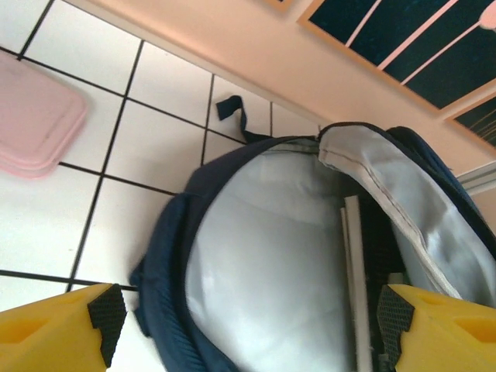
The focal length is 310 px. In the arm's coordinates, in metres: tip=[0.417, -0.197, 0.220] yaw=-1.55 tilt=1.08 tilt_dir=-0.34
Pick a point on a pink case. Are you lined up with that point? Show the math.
Pink case: pixel (42, 112)
Where the gripper would land if it went straight down: (108, 333)
Offset right in the picture ~ -0.095 m
Offset up in the picture ~ 0.164 m
Picture right, in the arm's axes = (cos(yaw), sin(yaw)) = (cos(-1.55), sin(-1.55)) = (0.021, -1.000)
Picture up, in the arm's axes = (-sin(yaw), cos(yaw)) = (1.000, 0.021)
Move = offset right * picture right + offset up * picture up = -0.095 * (0.021, -1.000) + 0.164 * (1.000, 0.021) = (0.162, 0.098) m
New position = tip + move = (0.417, -0.197) + (0.162, 0.098) = (0.579, -0.099) m
Distance to move = sqrt(0.162**2 + 0.098**2) = 0.189 m
Lined up (within 0.02 m)? 0.189 >= 0.02, so no
